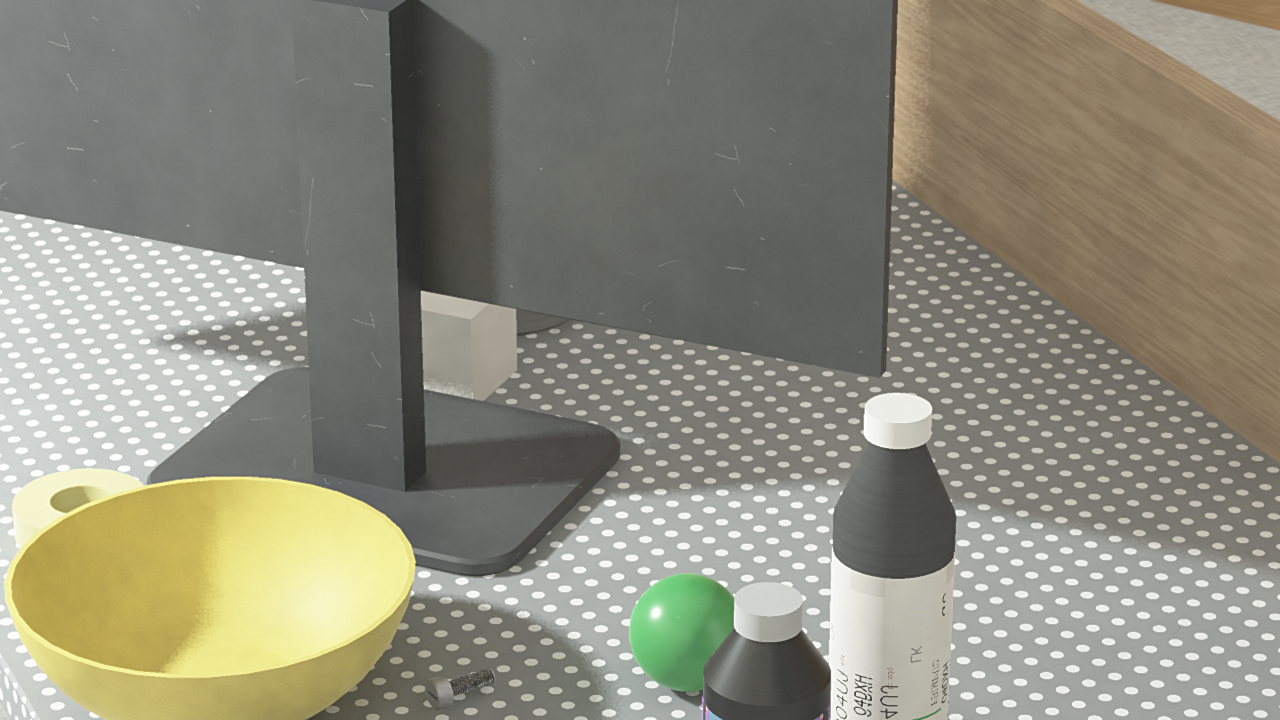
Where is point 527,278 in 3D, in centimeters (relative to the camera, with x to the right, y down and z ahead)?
(-5.8, -4.2, 181.7)

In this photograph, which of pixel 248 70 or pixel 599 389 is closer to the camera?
pixel 248 70

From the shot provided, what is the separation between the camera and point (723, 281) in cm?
176.9

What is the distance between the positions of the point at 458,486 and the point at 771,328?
21.3cm

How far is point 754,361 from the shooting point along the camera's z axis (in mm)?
2037

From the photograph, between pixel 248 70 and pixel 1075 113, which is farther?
pixel 1075 113

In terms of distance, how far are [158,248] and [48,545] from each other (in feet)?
1.61

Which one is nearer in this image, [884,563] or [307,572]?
[884,563]

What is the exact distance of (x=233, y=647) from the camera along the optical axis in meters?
1.74

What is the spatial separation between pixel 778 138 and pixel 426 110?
7.63 inches

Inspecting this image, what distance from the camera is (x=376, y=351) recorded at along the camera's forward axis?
1843 millimetres

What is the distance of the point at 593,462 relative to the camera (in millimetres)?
1903

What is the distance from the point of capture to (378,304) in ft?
6.00

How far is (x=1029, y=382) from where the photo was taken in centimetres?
201.2

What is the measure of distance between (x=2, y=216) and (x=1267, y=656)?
35.21 inches

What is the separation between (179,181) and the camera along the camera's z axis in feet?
6.18

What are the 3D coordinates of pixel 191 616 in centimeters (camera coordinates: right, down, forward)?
(-22.3, 12.7, 175.3)

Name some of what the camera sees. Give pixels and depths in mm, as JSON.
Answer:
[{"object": "bolt", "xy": [447, 689], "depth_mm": 1688}, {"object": "monitor", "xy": [473, 196], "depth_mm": 1810}]
